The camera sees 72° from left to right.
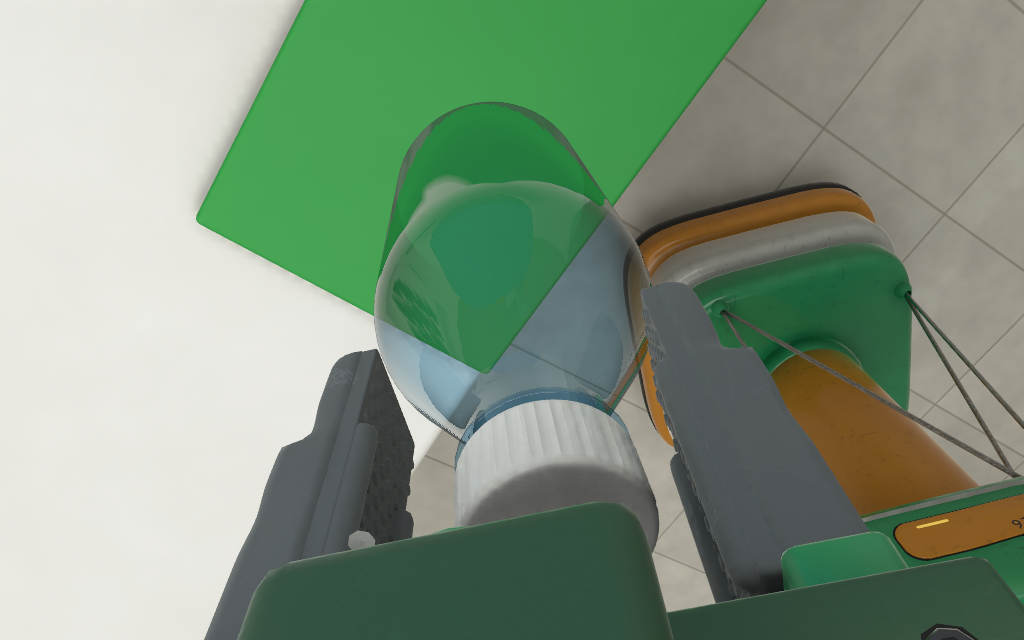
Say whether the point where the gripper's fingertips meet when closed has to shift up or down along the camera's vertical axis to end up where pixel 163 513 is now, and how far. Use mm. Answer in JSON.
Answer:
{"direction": "down", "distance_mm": 128}

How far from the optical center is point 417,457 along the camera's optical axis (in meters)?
0.51

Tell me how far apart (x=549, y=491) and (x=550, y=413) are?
1.3 centimetres

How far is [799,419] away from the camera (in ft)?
3.39

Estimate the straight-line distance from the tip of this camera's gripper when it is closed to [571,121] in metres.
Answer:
0.27

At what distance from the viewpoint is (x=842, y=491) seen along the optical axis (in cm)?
9.0

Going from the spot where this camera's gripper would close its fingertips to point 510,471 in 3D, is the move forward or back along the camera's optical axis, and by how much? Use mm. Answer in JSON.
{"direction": "back", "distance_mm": 55}

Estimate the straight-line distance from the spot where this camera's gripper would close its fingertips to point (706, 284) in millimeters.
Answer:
1024

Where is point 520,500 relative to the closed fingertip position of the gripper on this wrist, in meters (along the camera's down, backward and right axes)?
(0.015, 0.053, -0.001)

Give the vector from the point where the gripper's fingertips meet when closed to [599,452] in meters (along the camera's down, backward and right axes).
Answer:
(0.009, 0.052, 0.011)

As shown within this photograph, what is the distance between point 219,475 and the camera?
1.639ft

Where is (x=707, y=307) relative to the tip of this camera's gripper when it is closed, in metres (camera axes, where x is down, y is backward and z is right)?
(-0.031, -0.948, 0.303)

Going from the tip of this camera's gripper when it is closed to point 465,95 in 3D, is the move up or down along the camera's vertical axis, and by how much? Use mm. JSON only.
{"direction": "up", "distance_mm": 132}

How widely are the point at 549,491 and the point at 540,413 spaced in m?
0.01

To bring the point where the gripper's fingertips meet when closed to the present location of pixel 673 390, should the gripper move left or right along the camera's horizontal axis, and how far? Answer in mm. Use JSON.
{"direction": "right", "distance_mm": 25}

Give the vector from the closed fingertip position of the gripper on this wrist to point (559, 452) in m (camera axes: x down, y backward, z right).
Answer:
(0.008, 0.054, 0.005)

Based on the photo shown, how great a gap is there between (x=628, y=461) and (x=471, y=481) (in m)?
0.02

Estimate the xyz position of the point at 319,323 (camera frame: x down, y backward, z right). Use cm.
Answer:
(0.2, -45.2, -12.3)

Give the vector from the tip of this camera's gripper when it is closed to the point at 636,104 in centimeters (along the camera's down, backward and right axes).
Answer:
(-13.0, -23.4, 6.7)

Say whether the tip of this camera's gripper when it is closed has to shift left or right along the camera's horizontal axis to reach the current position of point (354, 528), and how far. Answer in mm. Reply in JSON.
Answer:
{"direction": "left", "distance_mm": 26}
